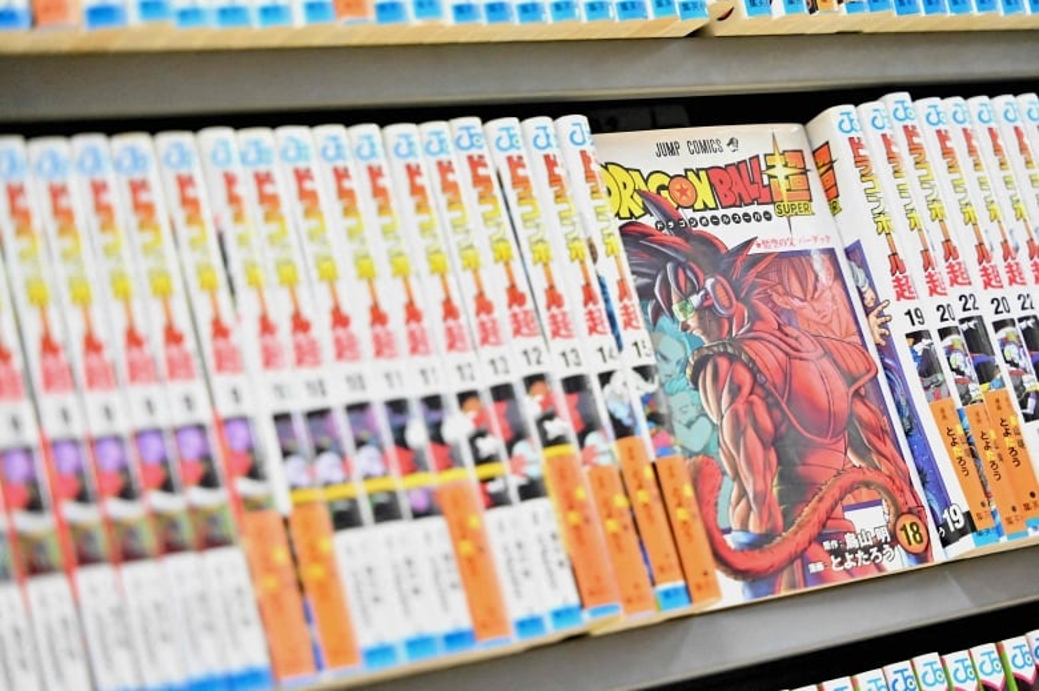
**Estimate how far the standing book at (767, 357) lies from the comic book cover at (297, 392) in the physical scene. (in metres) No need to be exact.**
0.20 metres.

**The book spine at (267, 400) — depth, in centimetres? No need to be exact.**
58 centimetres.

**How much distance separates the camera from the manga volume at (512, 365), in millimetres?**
616 millimetres.

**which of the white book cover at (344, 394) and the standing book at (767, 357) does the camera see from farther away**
The standing book.

